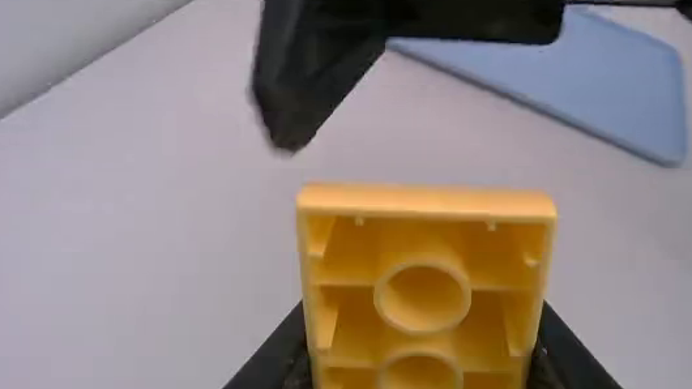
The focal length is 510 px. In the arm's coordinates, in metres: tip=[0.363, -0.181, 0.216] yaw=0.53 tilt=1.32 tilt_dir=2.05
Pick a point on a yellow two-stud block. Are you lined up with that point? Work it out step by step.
Yellow two-stud block: at (424, 280)
Where the gripper would land if lowered vertically: (419, 316)
Gap right in the image ≈ -0.002 m
Gap up in the image ≈ -0.006 m (measured in the arm's xy plane; from this camera angle, the point appears above the landing spot)
Image right, in the arm's axes = (cos(yaw), sin(yaw)) = (cos(0.53), sin(0.53)) = (0.863, 0.506)
Image up, in the arm's axes = (-sin(yaw), cos(yaw)) = (-0.506, 0.863)
Move = gap right * image right + gap up * image up = -0.002 * (0.863, 0.506) + (-0.006) * (-0.506, 0.863) = (0.001, -0.006) m
New position = tip + move = (0.363, -0.181) + (0.001, -0.006) = (0.364, -0.187) m
Length of the move = sqrt(0.001^2 + (-0.006)^2) = 0.006 m
Lined up (within 0.02 m)? 0.006 < 0.02, so yes
